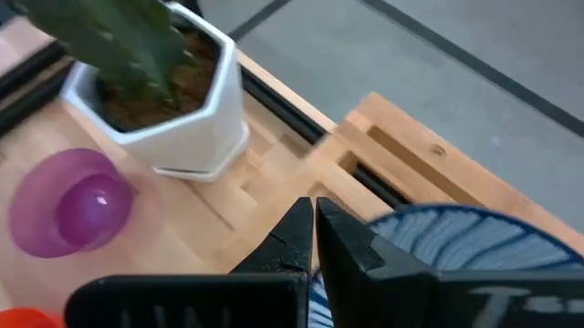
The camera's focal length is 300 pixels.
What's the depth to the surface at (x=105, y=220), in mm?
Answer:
roughly 339 millimetres
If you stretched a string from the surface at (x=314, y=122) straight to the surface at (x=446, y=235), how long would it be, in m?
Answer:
roughly 0.226 metres
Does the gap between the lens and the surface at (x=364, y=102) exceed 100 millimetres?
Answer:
yes
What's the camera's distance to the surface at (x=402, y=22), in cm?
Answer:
roughly 147.6 centimetres
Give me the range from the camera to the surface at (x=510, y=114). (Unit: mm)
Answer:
roughly 1280 millimetres
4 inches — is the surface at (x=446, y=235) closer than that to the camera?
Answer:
no
